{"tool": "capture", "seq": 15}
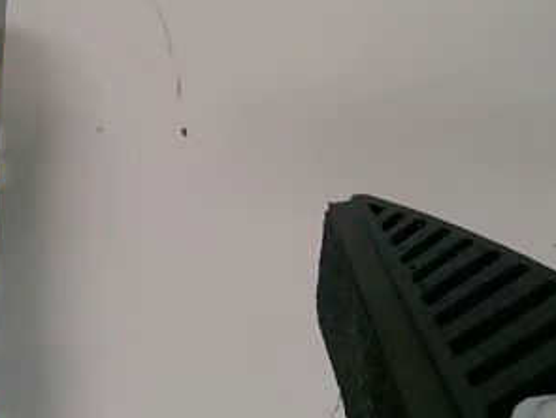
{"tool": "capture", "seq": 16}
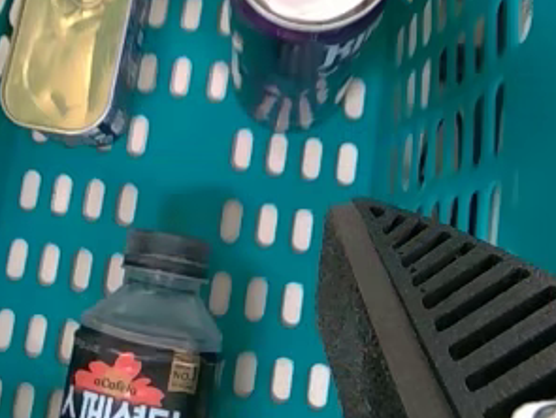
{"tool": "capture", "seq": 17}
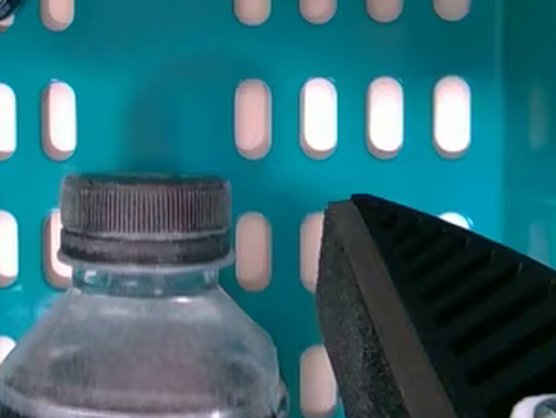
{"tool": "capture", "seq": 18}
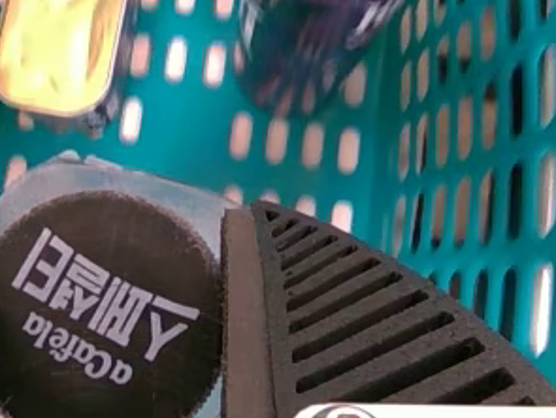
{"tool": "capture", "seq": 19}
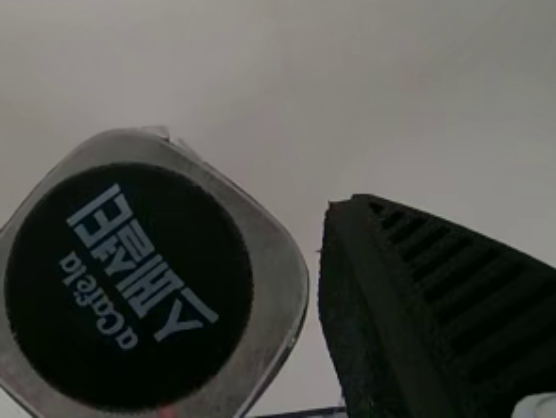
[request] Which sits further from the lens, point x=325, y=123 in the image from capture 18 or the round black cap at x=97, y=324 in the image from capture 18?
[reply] Point x=325, y=123 in the image from capture 18
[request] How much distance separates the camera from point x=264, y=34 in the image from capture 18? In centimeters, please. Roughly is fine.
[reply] 28 cm
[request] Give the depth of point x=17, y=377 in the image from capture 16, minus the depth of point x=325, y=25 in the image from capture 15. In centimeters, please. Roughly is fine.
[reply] -18 cm
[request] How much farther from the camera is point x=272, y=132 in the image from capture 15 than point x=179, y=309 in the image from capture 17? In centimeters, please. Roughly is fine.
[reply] 35 cm
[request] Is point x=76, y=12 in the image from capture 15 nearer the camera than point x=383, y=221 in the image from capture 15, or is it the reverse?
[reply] Point x=383, y=221 in the image from capture 15
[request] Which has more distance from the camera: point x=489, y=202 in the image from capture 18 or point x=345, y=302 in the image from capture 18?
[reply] Point x=489, y=202 in the image from capture 18
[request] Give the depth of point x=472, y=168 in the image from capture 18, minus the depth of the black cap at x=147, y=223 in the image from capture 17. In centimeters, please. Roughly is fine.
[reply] 12 cm
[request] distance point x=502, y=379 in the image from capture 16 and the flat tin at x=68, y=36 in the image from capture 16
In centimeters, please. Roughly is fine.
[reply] 30 cm
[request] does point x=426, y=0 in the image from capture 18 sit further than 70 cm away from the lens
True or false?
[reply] False
